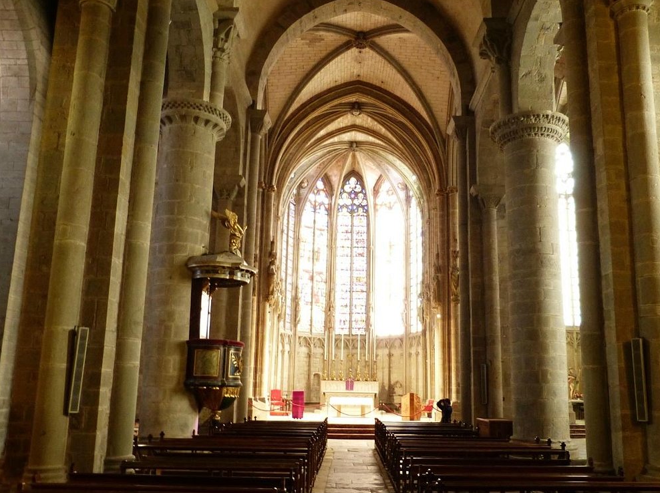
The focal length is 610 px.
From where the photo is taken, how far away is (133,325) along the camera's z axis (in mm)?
8735

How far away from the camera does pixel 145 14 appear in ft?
30.4

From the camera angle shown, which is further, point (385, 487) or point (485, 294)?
point (485, 294)

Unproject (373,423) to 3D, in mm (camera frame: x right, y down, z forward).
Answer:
(1587, 6421, 21889)

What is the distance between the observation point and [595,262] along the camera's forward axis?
8243 millimetres

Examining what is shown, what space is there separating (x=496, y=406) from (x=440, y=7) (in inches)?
454

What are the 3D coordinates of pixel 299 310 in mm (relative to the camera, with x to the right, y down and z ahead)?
(-1736, 3679, 35178)

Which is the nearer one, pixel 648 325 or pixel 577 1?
pixel 648 325

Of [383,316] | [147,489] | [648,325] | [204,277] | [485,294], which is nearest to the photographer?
[147,489]

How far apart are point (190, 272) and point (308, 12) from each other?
10.3 metres

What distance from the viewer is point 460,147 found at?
57.8 feet

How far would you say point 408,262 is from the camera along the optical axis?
35.2 m

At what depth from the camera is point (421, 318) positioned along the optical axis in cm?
3152

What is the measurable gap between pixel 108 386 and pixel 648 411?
6.70m

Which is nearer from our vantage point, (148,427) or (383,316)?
(148,427)

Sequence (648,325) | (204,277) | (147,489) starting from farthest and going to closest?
(204,277)
(648,325)
(147,489)

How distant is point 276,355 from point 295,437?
69.0 ft

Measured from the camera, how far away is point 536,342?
38.9 ft

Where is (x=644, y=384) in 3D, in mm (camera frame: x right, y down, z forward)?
(3813, 1669, 7193)

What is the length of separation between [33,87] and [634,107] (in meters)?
10.5

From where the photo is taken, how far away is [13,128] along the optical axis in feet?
39.7

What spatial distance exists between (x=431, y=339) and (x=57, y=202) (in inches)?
893

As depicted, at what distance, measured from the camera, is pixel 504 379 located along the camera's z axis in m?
15.4
